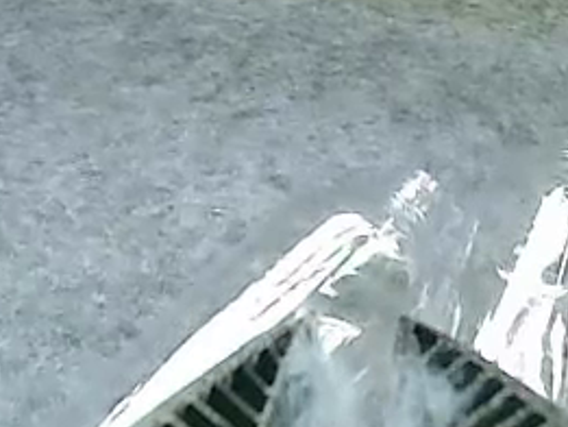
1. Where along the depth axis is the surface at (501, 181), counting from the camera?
27.0 centimeters
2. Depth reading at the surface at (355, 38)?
31.0 centimeters
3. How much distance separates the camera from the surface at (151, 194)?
26.5 centimeters
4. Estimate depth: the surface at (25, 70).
29.6 centimeters
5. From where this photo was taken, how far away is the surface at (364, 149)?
27.8 centimeters
